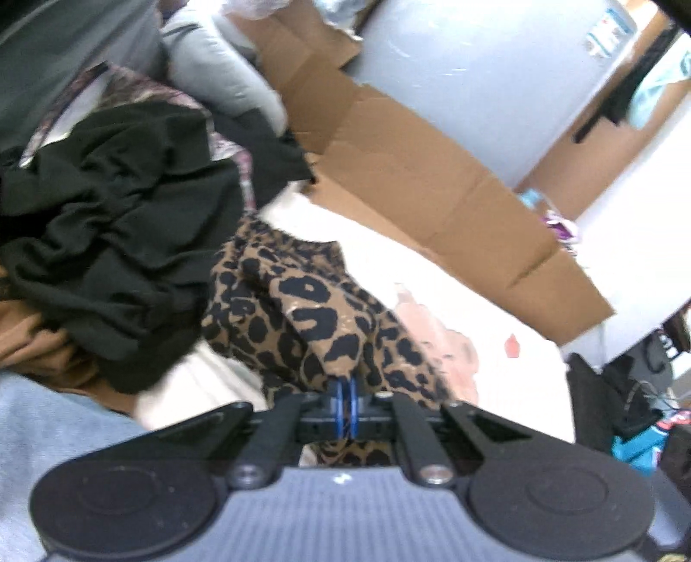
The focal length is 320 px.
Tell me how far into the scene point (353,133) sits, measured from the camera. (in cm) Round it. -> I'd estimate 58 centimetres.
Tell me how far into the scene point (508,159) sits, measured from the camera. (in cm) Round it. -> I'd estimate 54 centimetres.
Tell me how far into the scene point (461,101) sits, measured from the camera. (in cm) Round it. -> I'd estimate 49 centimetres.
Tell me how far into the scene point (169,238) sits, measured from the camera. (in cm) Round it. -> I'd estimate 25 centimetres.
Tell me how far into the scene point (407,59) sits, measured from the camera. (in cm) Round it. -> I'd estimate 47 centimetres.
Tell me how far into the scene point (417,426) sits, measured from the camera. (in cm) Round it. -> I'd estimate 7 centimetres.
